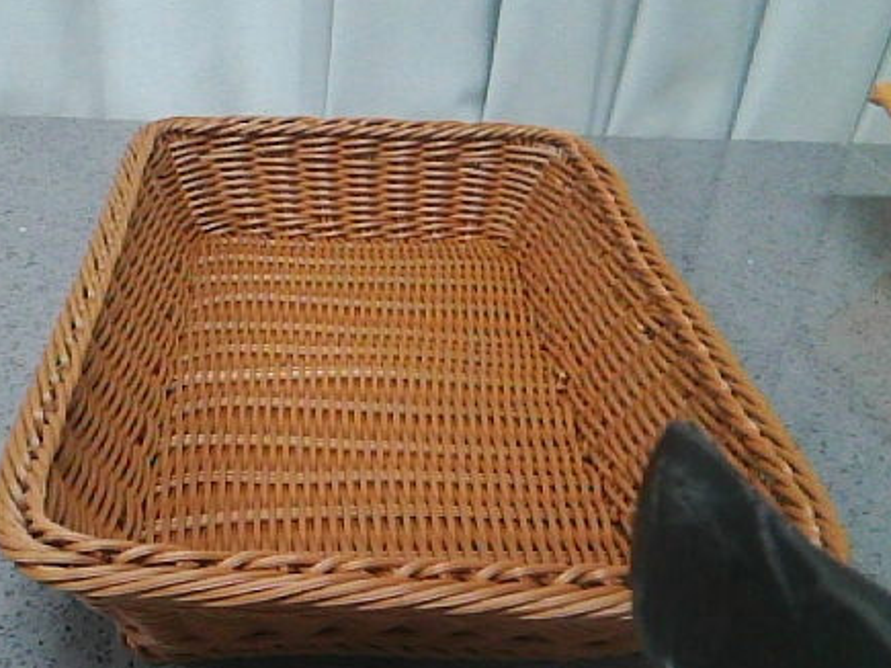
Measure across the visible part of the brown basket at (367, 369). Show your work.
Real size ~ 24.0 cm
Opposite edges: (31, 390), (752, 386)
Apparent size = sqrt((752 - 31)**2 + (390 - 386)**2) = 721 px
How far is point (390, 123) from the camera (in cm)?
54.0
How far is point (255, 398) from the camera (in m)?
0.418
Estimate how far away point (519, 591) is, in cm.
25.9
